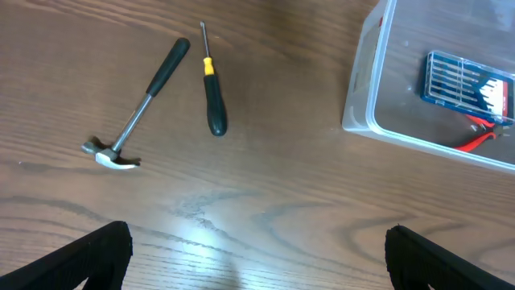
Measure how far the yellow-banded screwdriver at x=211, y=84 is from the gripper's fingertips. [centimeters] 26.1 centimeters in a straight line.
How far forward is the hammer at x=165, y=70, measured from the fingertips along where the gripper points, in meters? Something like 0.264 meters.
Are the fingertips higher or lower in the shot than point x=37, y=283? The fingertips are higher in the shot.
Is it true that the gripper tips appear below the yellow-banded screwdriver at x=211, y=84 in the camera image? Yes.
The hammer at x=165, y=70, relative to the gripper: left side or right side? That's left.
